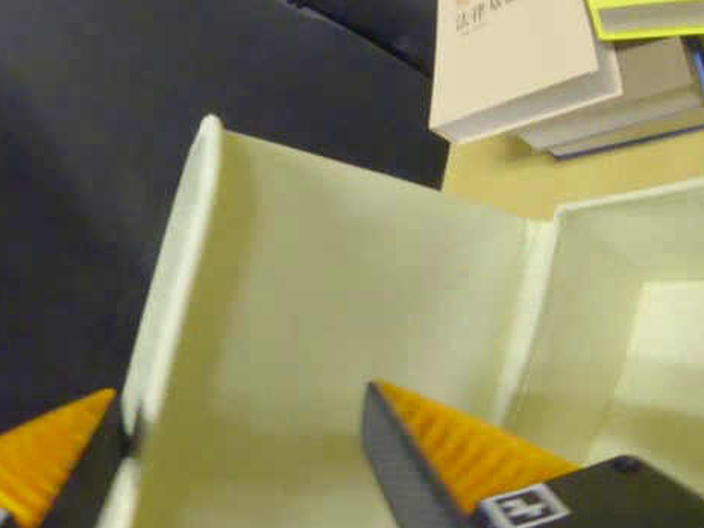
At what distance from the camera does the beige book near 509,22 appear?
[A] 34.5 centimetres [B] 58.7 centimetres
[A] 34.5 centimetres
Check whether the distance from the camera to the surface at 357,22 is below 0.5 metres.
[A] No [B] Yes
[A] No
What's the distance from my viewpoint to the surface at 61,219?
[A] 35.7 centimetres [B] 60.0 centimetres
[B] 60.0 centimetres
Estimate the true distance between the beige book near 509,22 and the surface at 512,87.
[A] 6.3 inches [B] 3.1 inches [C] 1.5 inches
[B] 3.1 inches
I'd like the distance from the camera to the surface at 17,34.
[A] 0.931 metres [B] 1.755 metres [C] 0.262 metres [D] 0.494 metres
[D] 0.494 metres
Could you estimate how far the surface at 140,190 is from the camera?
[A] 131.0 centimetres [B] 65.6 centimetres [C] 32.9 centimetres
[B] 65.6 centimetres
